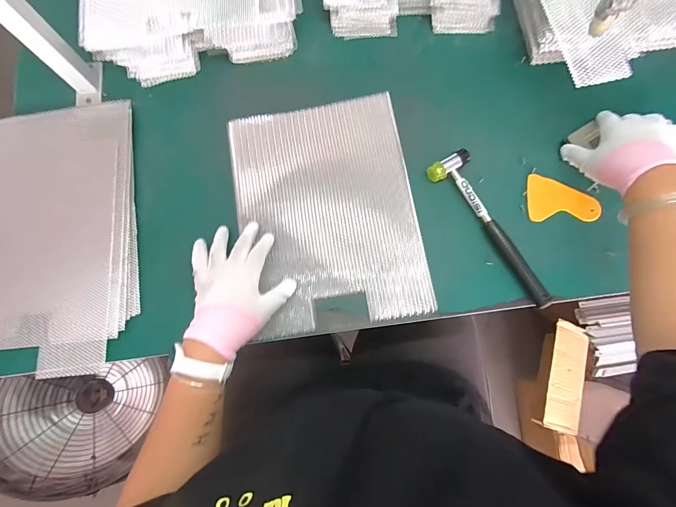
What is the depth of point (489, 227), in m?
0.46
